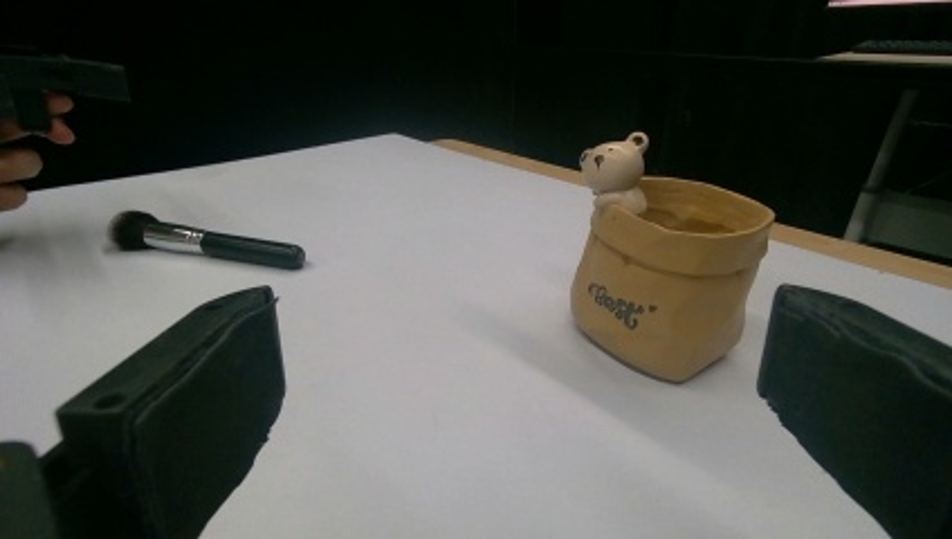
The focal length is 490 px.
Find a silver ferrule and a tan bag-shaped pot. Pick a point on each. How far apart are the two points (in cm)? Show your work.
Silver ferrule: at (167, 236), depth ≈ 35.5 cm
Tan bag-shaped pot: at (670, 263), depth ≈ 20.4 cm
Difference in the image plane ≈ 30.8 cm
Depth difference = 35.5 − 20.4 = 15.1 cm
Total distance = √(difference in the image plane² + depth difference²) = √(30.8² + 15.1²) = 34.3 cm
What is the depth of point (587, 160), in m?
0.228
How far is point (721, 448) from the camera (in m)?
0.196
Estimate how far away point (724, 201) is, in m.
0.240
